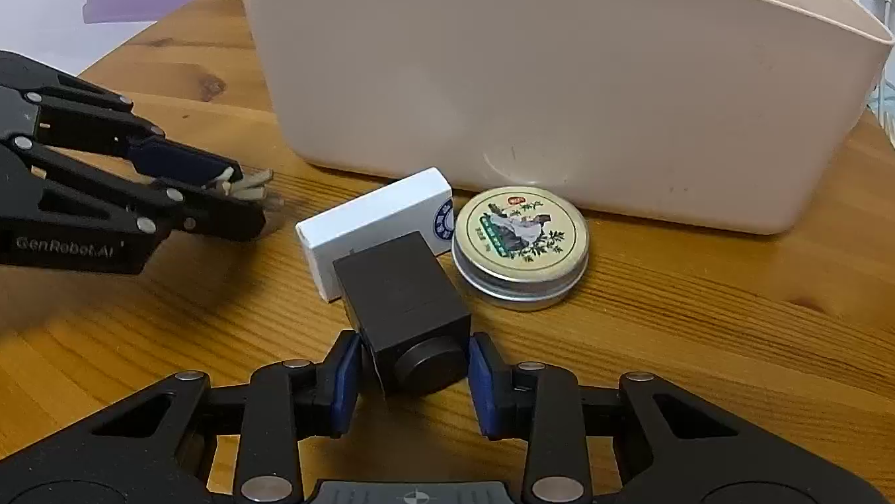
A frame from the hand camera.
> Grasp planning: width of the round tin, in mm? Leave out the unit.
51
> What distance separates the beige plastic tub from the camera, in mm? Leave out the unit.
147
